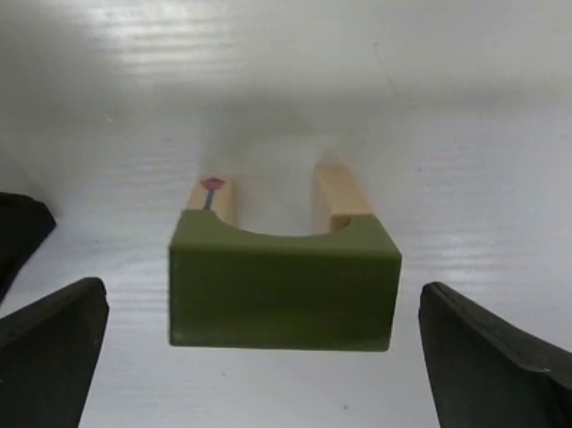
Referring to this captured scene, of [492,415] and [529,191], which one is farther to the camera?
[529,191]

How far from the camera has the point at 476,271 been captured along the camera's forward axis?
0.801 ft

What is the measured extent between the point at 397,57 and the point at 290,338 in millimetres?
121

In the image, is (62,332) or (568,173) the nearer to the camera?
(62,332)

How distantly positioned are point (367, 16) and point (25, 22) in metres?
0.126

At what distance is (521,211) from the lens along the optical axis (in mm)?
236

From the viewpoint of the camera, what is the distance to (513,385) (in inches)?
3.49

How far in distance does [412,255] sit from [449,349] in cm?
12.0

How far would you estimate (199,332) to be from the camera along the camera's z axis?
14.7 centimetres

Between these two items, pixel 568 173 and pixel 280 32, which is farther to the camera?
pixel 568 173

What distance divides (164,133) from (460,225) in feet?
0.419

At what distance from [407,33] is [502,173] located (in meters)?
0.070

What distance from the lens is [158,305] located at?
0.797 feet

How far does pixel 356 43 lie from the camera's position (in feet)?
0.696

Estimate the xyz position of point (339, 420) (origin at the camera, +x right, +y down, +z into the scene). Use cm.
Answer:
(2.5, 9.8, 26.6)

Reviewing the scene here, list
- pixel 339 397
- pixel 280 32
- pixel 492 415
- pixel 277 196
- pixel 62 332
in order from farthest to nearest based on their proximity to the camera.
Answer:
pixel 339 397, pixel 277 196, pixel 280 32, pixel 62 332, pixel 492 415

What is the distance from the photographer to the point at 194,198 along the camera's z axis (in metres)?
0.199

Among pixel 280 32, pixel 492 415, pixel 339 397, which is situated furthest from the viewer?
pixel 339 397

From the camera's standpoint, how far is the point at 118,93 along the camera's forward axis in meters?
0.214

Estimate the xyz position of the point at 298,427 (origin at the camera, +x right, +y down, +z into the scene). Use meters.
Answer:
(0.006, 0.102, 0.266)

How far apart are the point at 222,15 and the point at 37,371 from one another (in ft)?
0.477

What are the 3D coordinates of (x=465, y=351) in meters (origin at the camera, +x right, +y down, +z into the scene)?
(0.036, 0.028, 0.112)

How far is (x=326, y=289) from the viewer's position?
0.474ft
